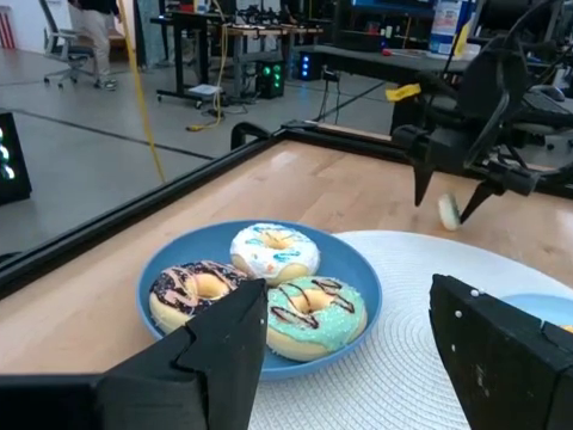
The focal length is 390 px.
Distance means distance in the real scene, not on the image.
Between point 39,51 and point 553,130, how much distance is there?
6.615 metres

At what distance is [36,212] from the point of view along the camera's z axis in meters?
2.399

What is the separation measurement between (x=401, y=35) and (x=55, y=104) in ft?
15.025

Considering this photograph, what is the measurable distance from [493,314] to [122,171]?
10.618 ft

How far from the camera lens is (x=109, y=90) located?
5.396 meters

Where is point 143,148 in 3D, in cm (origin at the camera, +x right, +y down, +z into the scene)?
(-125.2, -58.4, 349.6)

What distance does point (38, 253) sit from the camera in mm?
374

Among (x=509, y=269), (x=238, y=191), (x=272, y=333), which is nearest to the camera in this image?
(x=272, y=333)

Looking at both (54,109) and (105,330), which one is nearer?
(105,330)

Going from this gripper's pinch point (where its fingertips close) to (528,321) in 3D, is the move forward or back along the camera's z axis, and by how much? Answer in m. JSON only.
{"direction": "back", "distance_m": 0.037}

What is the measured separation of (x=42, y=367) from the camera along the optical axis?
28.2 centimetres

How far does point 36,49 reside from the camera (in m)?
5.566

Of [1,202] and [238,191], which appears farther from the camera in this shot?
[1,202]

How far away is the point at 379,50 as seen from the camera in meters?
1.276

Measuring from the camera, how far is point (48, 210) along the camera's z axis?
2.407m

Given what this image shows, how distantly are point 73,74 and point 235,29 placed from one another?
248.2cm

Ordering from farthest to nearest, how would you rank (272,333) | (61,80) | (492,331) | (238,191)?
(61,80)
(238,191)
(272,333)
(492,331)

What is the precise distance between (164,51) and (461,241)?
5997mm

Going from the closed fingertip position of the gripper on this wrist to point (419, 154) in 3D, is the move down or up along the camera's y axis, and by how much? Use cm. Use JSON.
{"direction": "up", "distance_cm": 9.9}

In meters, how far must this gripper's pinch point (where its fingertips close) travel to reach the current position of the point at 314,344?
0.171

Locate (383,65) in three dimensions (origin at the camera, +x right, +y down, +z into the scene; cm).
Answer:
(29.5, -45.2, 115.3)

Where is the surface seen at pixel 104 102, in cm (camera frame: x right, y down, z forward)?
(-220.6, -137.2, 483.7)

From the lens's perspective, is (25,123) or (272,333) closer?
(272,333)

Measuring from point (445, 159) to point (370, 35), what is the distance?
100.8 centimetres

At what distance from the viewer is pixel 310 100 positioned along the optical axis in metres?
5.218

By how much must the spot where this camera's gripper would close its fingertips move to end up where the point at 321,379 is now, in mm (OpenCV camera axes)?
(9, 101, 174)

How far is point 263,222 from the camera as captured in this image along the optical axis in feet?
1.356
